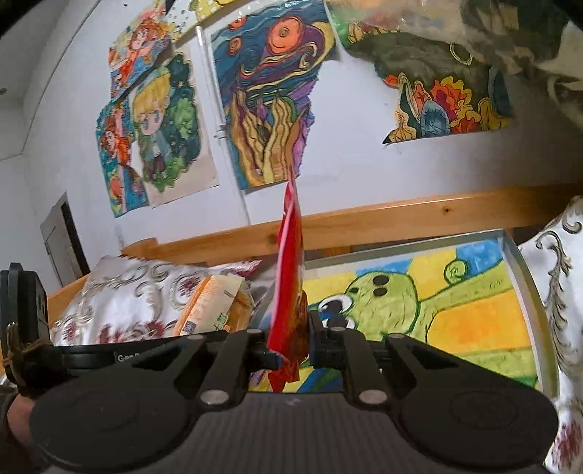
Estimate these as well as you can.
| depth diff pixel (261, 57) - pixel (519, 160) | 10.7 cm |
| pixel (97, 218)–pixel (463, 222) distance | 112.1 cm |
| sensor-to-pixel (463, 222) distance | 32.1 cm |
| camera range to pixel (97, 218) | 83.2 cm |
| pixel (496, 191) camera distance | 29.2 cm |
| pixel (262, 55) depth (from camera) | 40.6 cm |
